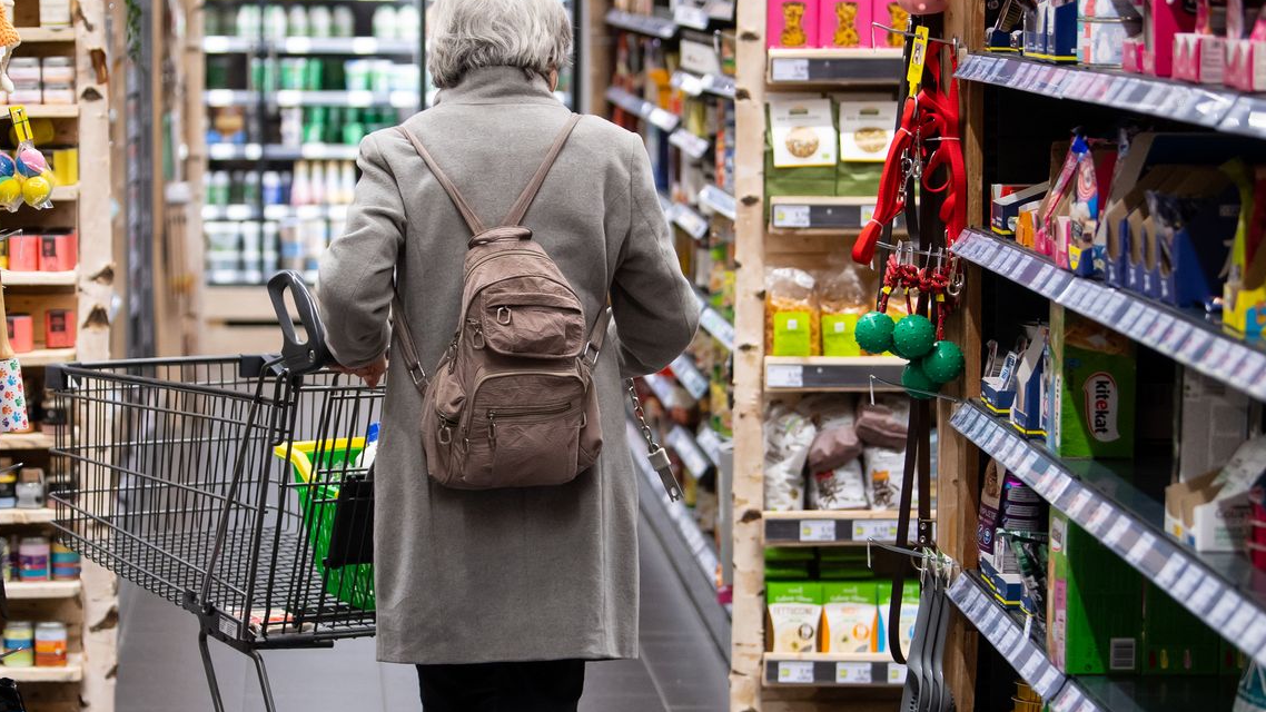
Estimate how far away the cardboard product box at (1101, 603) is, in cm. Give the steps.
Endpoints: (1077, 524), (1075, 675)
True span ≈ 22.9 cm
Span in the image = √((1077 - 1075)² + (675 - 524)²) = 151 px
Focal length ≈ 2460 px
Distance = focal length × true span / span in the image = 2460 × 22.9 / 151 = 373.1 cm
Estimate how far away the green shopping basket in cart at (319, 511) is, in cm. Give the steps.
Endpoints: (336, 438), (350, 607)
True span ≈ 33.0 cm
Span in the image = √((350 - 336)² + (607 - 438)²) = 170 px
Distance = focal length × true span / span in the image = 2460 × 33.0 / 170 = 477.5 cm
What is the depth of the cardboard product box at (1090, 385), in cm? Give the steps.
Endpoints: (1093, 320), (1082, 457)
True span ≈ 21.5 cm
Span in the image = √((1093 - 1082)² + (457 - 320)²) = 137 px
Distance = focal length × true span / span in the image = 2460 × 21.5 / 137 = 386.1 cm
